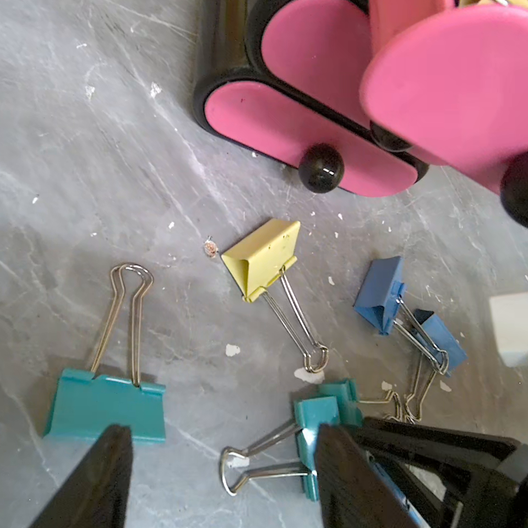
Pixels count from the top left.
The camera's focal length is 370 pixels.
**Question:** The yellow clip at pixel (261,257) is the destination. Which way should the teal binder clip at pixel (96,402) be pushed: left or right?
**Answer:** right

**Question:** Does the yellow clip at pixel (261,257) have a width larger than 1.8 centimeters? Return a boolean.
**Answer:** true

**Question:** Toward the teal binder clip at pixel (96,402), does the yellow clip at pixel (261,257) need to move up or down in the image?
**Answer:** down

